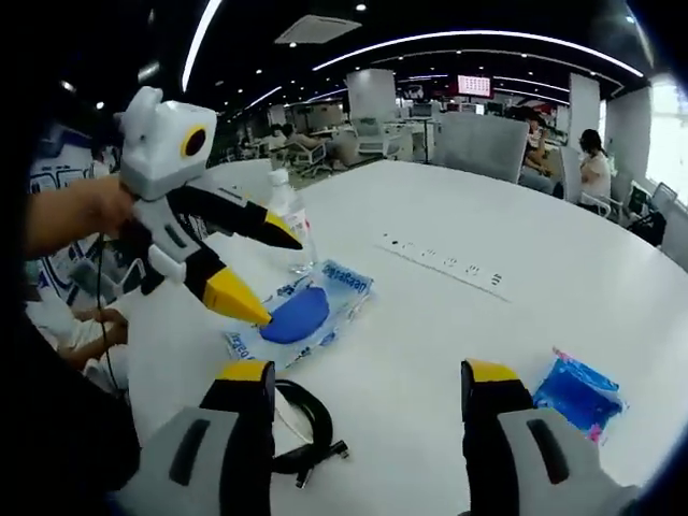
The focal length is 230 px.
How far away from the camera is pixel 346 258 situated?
1.390ft

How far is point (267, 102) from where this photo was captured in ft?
14.482

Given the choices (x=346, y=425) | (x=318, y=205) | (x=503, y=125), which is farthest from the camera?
(x=503, y=125)

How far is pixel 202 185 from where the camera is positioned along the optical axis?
0.521ft

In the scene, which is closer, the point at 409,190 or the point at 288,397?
the point at 288,397

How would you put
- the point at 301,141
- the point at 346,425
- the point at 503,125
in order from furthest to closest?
1. the point at 301,141
2. the point at 503,125
3. the point at 346,425

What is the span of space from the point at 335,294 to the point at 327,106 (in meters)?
5.903

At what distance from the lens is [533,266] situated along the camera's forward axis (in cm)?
34.2

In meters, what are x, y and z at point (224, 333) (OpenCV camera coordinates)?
(-0.223, 0.116, 0.299)

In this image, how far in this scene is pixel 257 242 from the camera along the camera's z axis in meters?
0.519

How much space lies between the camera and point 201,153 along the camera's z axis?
0.422 feet

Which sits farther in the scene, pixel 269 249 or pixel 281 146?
pixel 281 146

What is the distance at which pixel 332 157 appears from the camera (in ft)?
12.413

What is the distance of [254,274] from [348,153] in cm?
356.6

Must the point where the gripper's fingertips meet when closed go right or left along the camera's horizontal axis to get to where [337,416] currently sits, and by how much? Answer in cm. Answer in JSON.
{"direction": "left", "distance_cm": 4.0}

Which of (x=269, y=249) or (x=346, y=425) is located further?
(x=269, y=249)

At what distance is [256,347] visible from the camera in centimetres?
26.1

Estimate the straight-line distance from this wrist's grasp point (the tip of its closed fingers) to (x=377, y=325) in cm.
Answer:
17.0

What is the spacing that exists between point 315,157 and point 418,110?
6.540 feet

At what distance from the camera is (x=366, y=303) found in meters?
0.328

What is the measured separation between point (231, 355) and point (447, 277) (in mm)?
353

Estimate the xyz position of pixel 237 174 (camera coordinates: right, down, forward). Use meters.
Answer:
(-1.182, -0.802, 1.767)

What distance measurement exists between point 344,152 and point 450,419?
12.912 feet

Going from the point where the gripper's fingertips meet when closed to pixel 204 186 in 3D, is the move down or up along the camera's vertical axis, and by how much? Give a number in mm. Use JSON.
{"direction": "up", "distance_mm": 123}

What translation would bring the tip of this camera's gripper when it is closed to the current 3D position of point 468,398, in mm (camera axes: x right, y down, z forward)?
(32, 2, -53)

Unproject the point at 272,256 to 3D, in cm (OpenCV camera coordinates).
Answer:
(-19.7, -1.0, 46.1)

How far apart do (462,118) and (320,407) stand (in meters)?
1.185
